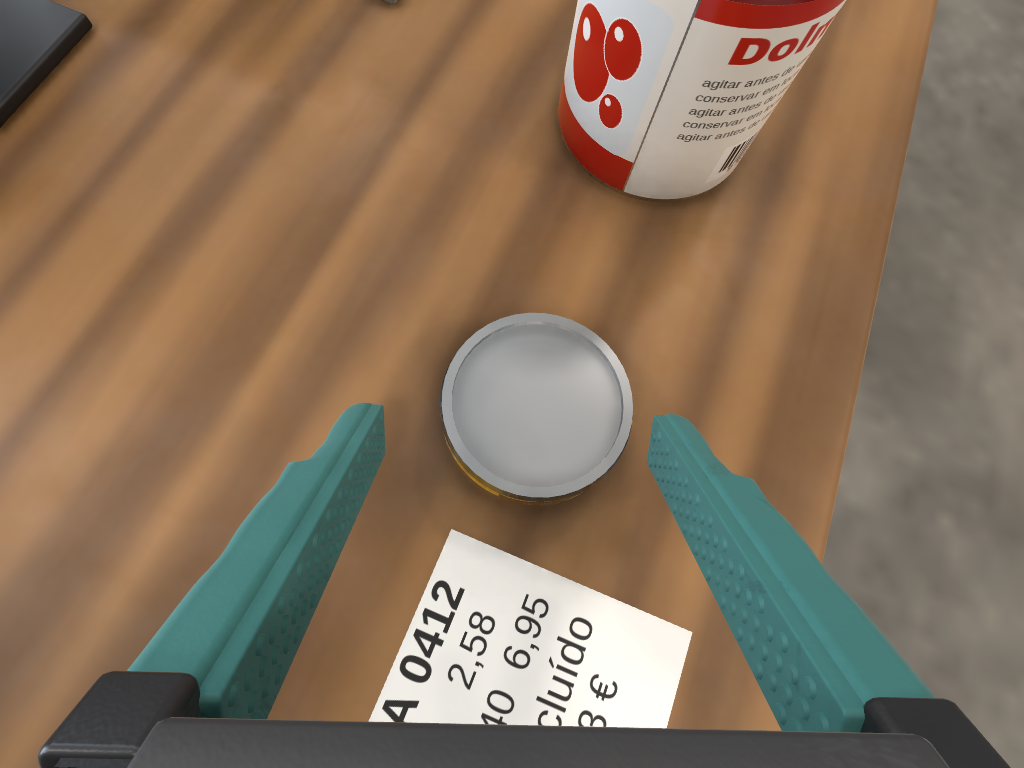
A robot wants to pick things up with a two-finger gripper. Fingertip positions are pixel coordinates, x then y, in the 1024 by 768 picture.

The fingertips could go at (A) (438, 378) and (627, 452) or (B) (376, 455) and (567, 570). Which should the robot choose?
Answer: A

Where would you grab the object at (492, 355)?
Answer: [[436, 376], [630, 454]]

